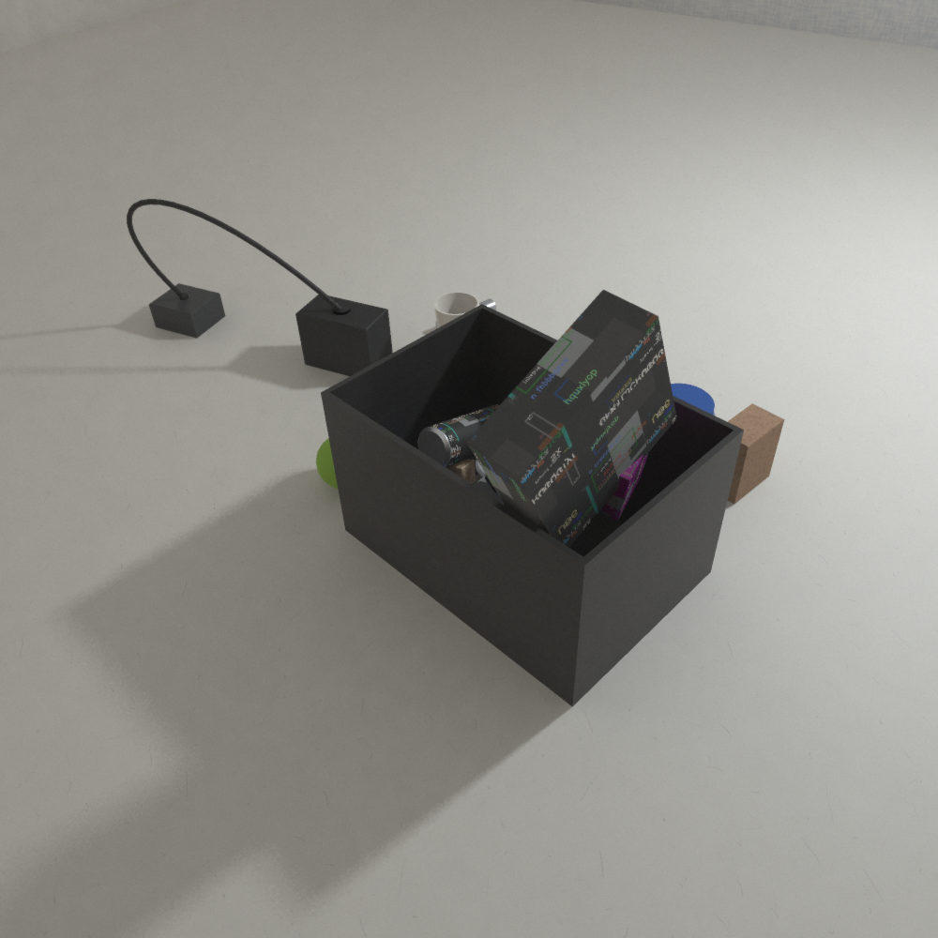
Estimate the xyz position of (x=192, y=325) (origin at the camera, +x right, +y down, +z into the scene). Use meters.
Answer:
(-0.468, -0.244, 1.441)

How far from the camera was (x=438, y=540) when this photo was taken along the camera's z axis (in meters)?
0.927

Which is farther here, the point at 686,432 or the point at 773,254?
the point at 773,254

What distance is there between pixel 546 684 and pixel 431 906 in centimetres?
25.3

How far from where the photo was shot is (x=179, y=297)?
1463 millimetres

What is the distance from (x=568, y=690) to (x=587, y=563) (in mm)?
197

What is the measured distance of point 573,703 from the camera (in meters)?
0.891

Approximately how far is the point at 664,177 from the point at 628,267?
0.433 meters

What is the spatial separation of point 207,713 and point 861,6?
2.807 metres

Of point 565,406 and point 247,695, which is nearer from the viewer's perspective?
point 565,406

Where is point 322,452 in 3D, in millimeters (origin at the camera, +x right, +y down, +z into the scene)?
(-194, -22, 1124)

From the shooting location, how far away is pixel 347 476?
1016 mm

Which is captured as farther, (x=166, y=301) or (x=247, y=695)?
(x=166, y=301)

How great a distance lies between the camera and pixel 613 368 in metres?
0.729

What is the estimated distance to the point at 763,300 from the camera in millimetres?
1497

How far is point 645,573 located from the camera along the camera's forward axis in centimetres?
86.9

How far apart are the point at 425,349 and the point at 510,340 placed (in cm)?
11.2

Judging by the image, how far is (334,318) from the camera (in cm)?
130.8

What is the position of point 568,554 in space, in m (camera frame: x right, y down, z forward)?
(0.089, 0.077, 0.759)

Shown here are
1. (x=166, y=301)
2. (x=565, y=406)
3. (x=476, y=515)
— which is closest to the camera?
(x=565, y=406)

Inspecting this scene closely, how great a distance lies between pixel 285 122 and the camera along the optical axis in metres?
2.250

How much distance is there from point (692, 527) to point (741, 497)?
0.244 metres

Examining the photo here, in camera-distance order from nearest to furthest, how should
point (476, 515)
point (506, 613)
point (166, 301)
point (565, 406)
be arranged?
point (565, 406)
point (476, 515)
point (506, 613)
point (166, 301)
